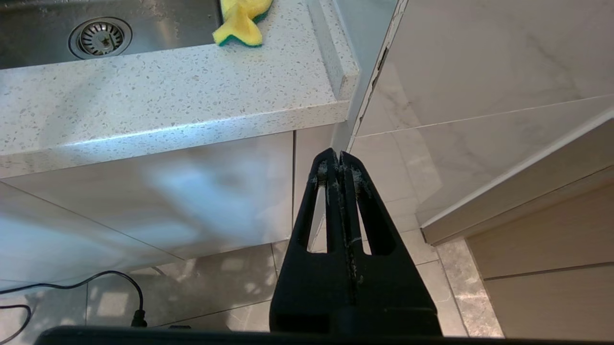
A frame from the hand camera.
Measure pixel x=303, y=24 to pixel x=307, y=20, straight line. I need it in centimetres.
0.7 cm
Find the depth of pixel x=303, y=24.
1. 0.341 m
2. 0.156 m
1.
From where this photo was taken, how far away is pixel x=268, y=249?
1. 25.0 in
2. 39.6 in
2.
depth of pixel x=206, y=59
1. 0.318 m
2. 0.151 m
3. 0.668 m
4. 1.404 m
1.
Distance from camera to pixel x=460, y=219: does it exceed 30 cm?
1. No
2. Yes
2.
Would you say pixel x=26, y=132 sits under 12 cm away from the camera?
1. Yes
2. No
2.
